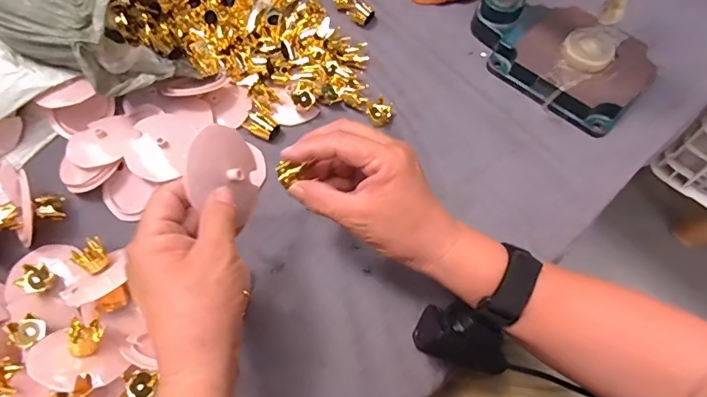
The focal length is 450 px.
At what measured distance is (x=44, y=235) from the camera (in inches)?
18.23

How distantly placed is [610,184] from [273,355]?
381mm

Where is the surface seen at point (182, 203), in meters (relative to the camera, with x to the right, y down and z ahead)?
(-0.115, 0.004, 0.295)

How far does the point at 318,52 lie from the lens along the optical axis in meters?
0.539

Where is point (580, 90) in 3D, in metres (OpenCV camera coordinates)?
(0.241, -0.115, 0.485)

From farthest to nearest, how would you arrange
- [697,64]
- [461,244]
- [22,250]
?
[697,64] → [22,250] → [461,244]

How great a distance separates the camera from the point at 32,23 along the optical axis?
18.14 inches

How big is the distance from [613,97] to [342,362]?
1.289 feet

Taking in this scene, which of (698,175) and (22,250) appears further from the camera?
(698,175)

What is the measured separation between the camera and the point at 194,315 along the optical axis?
9.90 inches

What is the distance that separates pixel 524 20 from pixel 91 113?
518 mm

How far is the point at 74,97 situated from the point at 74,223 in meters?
0.150

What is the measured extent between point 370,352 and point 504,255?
0.153 m

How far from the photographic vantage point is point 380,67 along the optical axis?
21.23 inches

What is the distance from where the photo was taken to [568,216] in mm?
459

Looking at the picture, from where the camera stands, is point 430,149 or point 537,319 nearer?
point 537,319

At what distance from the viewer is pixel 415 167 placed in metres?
0.319

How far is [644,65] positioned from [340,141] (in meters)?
0.396

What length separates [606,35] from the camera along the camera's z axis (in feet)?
1.635

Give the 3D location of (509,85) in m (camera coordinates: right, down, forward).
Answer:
(0.181, -0.131, 0.526)

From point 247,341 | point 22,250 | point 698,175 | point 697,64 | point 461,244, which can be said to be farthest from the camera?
point 698,175

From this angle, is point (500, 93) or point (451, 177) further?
point (500, 93)

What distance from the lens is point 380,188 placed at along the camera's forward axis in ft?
1.019
